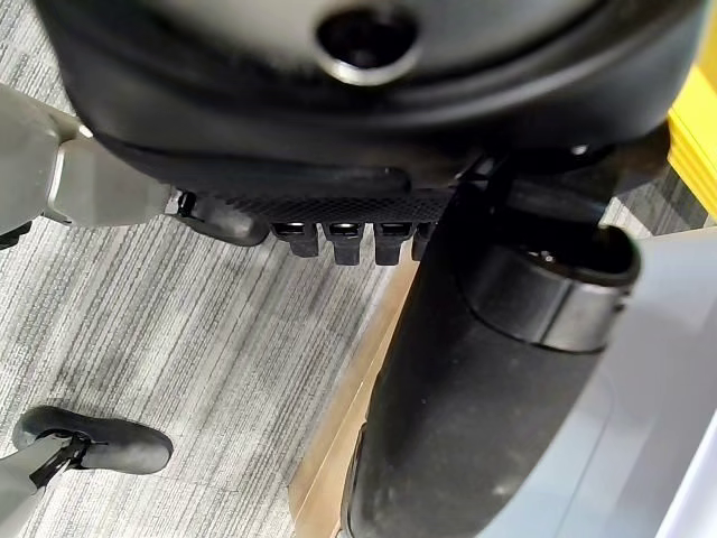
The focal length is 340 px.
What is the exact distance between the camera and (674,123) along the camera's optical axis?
0.480 metres

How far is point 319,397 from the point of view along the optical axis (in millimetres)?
576

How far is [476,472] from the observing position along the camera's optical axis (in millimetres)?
75

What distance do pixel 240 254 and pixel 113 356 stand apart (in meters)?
0.231

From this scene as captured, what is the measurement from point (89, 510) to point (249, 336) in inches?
13.68

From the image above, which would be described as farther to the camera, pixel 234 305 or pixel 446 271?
pixel 234 305

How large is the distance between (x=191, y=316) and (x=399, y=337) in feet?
1.702

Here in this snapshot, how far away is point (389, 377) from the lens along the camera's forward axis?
0.080 metres

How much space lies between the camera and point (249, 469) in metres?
0.556

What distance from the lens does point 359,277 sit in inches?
22.53

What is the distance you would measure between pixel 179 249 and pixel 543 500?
1.700 ft

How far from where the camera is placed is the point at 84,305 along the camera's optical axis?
18.75 inches

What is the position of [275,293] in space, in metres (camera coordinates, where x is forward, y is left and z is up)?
(0.535, 0.160, -0.017)

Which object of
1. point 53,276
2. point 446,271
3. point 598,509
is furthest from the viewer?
point 53,276

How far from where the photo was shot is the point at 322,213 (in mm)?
97

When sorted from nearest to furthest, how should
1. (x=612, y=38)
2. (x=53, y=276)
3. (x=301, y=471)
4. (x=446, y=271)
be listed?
(x=612, y=38)
(x=446, y=271)
(x=53, y=276)
(x=301, y=471)

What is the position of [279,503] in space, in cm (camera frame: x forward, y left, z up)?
(58.0, 16.6, -37.8)

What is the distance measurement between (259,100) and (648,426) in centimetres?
23.4

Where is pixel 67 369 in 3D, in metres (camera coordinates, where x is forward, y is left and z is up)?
(0.479, 0.439, -0.123)

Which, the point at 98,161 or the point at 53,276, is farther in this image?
the point at 53,276

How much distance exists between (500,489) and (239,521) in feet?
2.140

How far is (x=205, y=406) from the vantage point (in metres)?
0.528

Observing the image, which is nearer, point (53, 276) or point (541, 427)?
point (541, 427)
